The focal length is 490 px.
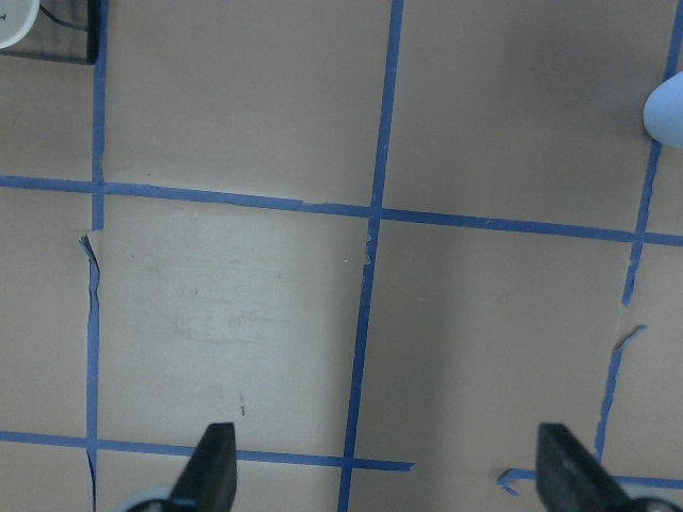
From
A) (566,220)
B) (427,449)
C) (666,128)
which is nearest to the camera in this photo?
(666,128)

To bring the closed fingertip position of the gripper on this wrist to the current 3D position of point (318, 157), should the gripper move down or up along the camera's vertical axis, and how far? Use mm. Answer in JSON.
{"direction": "up", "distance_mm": 145}

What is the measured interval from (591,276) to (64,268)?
47.4 centimetres

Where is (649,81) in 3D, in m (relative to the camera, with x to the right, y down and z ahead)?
(0.264, -0.153, 0.428)

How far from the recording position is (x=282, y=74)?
0.42m

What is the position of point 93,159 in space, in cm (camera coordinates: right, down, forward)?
(-21.5, -8.5, 42.4)

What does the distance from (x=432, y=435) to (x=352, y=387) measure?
91 millimetres

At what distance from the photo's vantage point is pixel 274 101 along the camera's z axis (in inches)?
16.57

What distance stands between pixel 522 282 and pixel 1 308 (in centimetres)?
47.0

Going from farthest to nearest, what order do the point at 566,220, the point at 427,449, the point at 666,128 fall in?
the point at 427,449 > the point at 566,220 > the point at 666,128

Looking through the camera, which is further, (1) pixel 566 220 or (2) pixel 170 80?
(1) pixel 566 220

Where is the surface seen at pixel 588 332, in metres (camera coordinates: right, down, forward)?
(0.227, 0.069, 0.461)

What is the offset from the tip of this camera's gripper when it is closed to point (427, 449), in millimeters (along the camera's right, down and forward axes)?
(67, 126, 314)

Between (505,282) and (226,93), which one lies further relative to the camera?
(505,282)

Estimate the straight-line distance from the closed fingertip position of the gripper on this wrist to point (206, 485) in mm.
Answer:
63

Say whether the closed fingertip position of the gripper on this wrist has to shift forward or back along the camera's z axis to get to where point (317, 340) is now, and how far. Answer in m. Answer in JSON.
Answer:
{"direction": "forward", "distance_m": 0.294}

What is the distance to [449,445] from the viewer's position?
474mm

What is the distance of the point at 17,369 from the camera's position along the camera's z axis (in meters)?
0.45

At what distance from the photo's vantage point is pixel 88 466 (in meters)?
0.47

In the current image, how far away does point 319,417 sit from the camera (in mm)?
466

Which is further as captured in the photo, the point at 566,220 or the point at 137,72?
the point at 566,220

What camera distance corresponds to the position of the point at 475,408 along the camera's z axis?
1.539ft

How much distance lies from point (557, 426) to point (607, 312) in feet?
1.20

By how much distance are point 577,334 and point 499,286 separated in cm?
8.9

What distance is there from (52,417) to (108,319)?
111 millimetres

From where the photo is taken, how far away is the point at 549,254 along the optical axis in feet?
1.47

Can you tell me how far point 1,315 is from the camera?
44.2 centimetres
